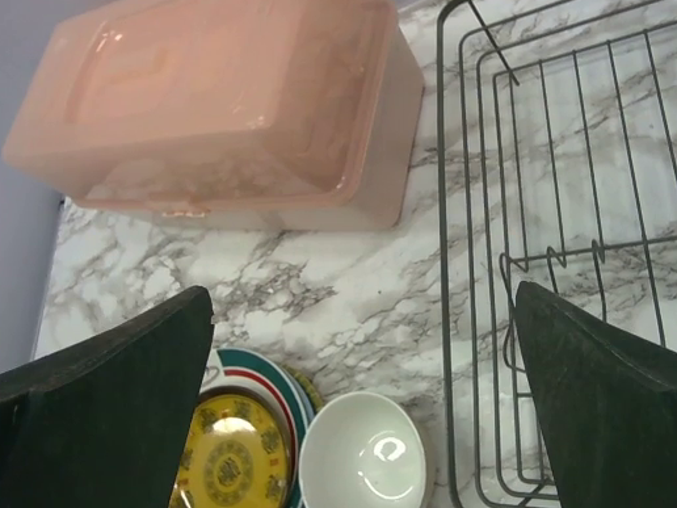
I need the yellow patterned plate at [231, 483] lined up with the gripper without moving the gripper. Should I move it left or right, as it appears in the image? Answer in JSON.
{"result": "right"}

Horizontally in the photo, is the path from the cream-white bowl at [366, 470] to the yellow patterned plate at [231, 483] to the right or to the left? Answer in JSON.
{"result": "left"}

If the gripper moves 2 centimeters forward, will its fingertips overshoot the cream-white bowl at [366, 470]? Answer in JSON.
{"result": false}

